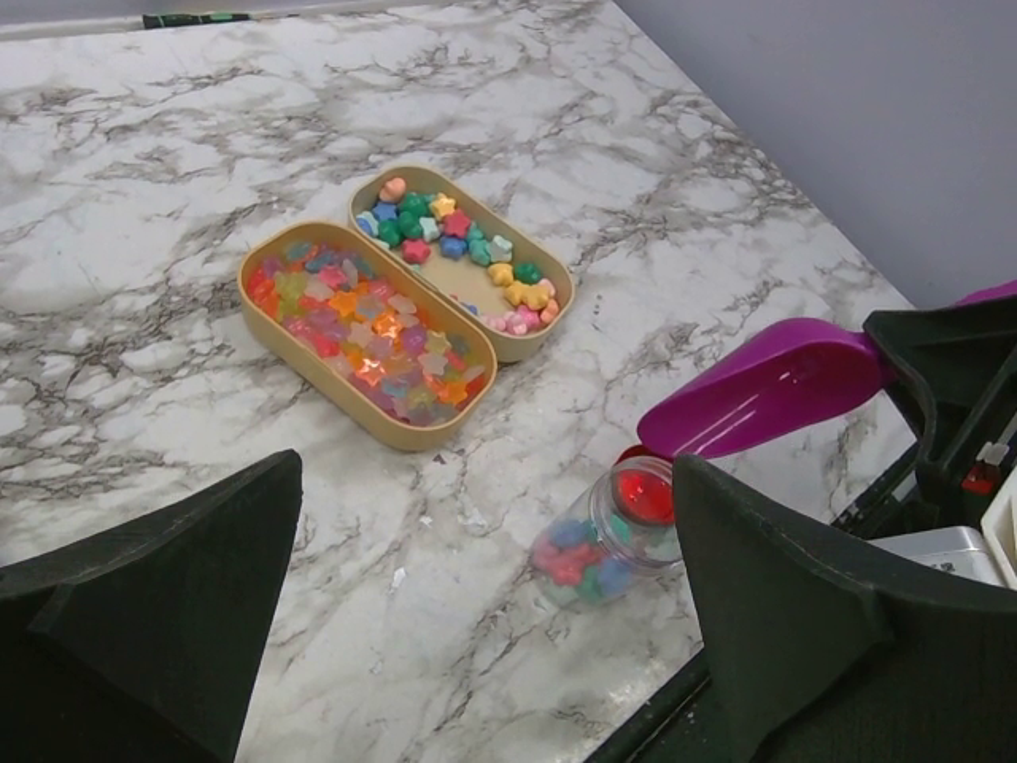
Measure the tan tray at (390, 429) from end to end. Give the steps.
True size ≈ 19.1 cm
Edge pixels: (259, 244), (466, 416)
Apparent size = √((466 - 259)² + (416 - 244)²) = 269 px
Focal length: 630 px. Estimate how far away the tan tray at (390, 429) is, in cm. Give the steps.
Depth = focal length · true size / apparent size = 630 · 19.1 / 269 = 44.7 cm
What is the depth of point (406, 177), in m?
0.53
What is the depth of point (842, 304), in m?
0.68
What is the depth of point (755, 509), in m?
0.10
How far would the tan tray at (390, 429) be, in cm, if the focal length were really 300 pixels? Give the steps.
Depth = focal length · true size / apparent size = 300 · 19.1 / 269 = 21.3 cm
